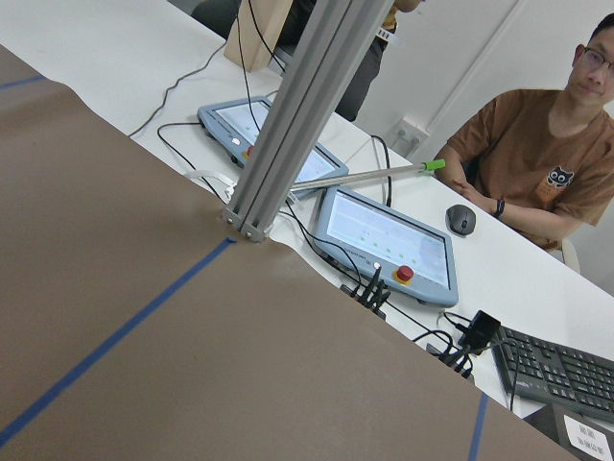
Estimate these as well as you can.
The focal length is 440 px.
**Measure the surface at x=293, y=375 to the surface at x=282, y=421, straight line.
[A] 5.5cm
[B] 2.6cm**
A

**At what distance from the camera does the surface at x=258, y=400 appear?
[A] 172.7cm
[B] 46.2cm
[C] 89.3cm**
B

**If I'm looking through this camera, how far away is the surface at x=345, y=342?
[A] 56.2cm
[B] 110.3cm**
A

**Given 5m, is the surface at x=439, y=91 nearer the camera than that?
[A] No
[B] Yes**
B

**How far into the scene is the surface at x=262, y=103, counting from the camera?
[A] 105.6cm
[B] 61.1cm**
A

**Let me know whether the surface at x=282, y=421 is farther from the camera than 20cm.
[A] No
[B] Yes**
B

